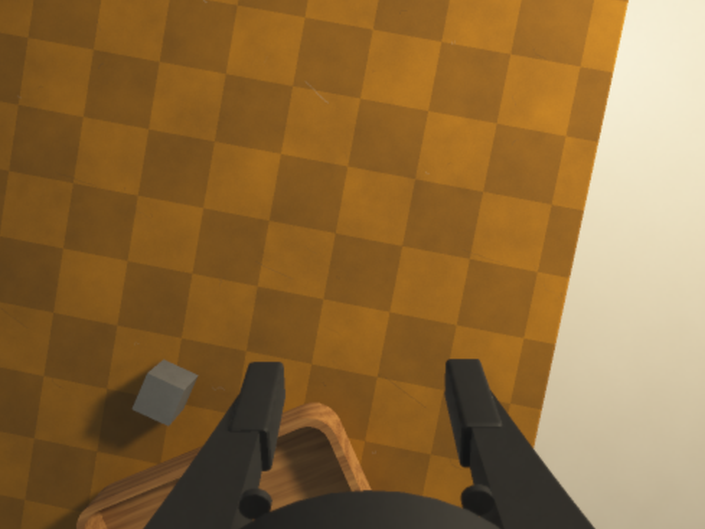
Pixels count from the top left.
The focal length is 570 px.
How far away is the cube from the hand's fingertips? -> approx. 11 inches
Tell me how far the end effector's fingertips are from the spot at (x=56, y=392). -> approx. 14 inches
